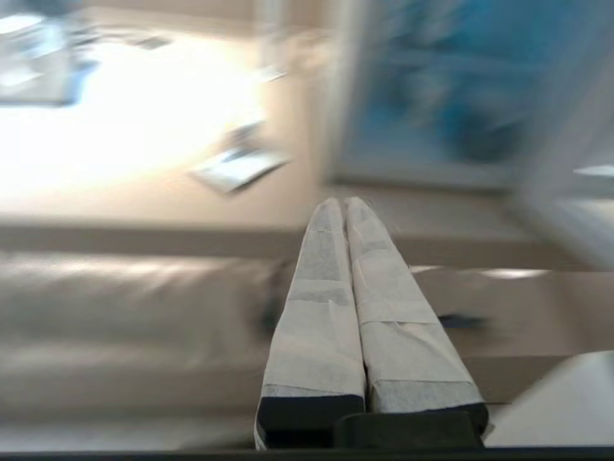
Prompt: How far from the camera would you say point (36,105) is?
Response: 31.1 in

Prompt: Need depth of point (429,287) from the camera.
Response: 40.2 in

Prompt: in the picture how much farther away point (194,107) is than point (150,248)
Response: 7.9 in

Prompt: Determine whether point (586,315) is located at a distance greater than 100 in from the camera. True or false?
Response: false

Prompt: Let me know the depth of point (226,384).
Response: 43.8 in

